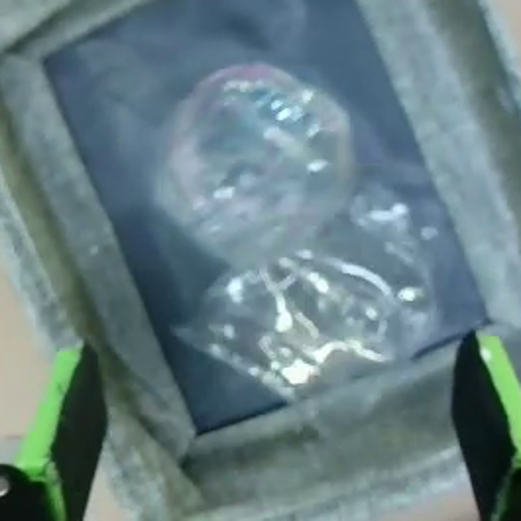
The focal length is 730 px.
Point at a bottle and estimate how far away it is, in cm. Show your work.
Position in the image: (254, 154)
Edges: (207, 250), (300, 81)
Span in the image = sqrt((300 - 207)**2 + (250 - 81)**2) = 193 px
True span ~ 9.3 cm
Depth = focal length * true span / span in the image = 730 * 9.3 / 193 = 35.2 cm
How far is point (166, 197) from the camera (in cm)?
35.4
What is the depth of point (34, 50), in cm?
35.4
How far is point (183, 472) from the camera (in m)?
0.34
